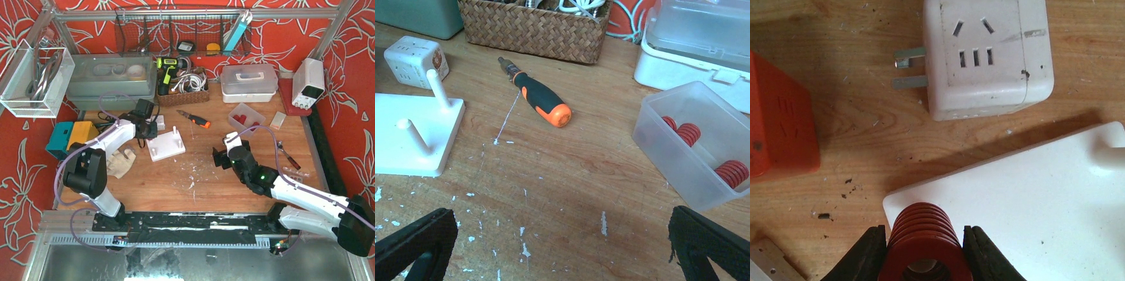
The hand-frame displacement from the fingertips to the orange box at (762, 116) is 73 mm to the left, 38 mm up and 34 mm forward.
